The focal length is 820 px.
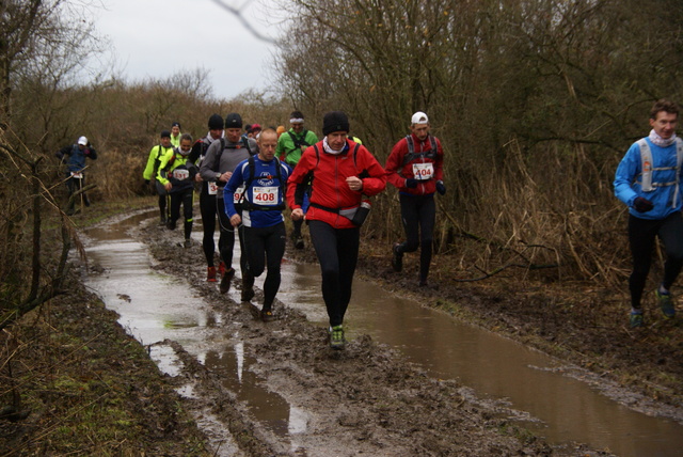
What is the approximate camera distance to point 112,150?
3059 cm

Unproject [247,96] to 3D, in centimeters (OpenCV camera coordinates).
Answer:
(-401, -559, 3469)

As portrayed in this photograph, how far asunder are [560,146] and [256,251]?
4908 millimetres

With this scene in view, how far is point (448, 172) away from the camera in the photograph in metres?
12.9

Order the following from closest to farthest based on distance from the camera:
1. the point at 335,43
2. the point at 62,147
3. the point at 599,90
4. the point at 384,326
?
the point at 384,326 → the point at 599,90 → the point at 335,43 → the point at 62,147

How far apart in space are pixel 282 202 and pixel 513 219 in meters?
3.61

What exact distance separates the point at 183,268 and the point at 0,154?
6669mm

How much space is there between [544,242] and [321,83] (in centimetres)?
836

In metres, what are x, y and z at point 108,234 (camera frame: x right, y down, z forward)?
(-4.99, 0.13, 17.50)

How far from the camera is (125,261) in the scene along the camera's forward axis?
1306cm

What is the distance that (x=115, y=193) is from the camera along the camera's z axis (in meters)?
29.4

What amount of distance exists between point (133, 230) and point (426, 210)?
992 cm

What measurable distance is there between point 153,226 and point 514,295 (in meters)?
11.2

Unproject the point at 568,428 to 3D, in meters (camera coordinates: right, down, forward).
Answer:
(1.39, 1.23, 5.03)

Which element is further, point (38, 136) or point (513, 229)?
point (513, 229)

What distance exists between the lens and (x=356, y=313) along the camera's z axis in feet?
28.9

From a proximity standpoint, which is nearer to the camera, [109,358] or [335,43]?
[109,358]

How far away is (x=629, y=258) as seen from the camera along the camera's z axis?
31.7 feet

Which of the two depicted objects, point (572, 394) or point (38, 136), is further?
point (38, 136)

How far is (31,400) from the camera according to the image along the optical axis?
213 inches

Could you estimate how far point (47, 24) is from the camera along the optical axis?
11055mm

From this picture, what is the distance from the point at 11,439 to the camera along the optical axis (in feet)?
14.7

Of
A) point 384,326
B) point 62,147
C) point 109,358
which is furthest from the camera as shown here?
point 62,147
